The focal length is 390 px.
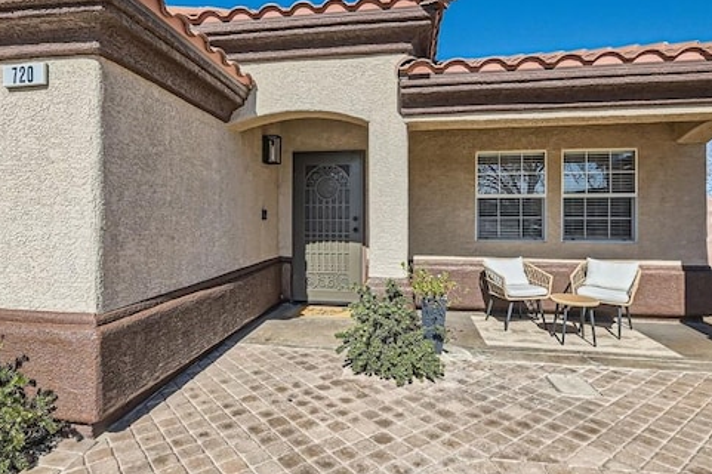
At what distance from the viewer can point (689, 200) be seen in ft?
25.3

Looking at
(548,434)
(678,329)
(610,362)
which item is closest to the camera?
(548,434)

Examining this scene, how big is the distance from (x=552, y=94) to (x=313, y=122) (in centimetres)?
440

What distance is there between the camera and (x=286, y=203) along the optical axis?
827cm

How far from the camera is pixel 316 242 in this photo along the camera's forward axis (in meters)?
8.28

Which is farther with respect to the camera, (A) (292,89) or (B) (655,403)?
(A) (292,89)

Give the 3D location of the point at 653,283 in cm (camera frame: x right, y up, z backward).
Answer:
(557, -84, -767)

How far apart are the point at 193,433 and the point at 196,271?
2168 millimetres

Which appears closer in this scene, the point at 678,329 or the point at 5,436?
the point at 5,436

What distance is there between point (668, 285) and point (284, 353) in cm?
716

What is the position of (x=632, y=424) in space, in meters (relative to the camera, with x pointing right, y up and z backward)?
(2.64, -1.77, -3.98)

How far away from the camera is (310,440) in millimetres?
3568

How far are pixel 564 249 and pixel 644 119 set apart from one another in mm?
3014

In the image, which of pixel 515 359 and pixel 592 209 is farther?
pixel 592 209

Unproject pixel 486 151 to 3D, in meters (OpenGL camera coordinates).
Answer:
(2.68, 1.80, -8.17)

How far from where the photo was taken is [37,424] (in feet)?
10.9

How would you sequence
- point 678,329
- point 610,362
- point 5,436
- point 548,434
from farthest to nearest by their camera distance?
point 678,329 → point 610,362 → point 548,434 → point 5,436

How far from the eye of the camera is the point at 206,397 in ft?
14.1

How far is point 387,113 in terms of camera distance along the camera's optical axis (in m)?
5.91

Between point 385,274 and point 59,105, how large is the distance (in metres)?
4.45

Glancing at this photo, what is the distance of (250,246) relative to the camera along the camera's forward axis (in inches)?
276

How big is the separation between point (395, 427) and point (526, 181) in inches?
241

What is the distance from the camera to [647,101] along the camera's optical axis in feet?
18.3
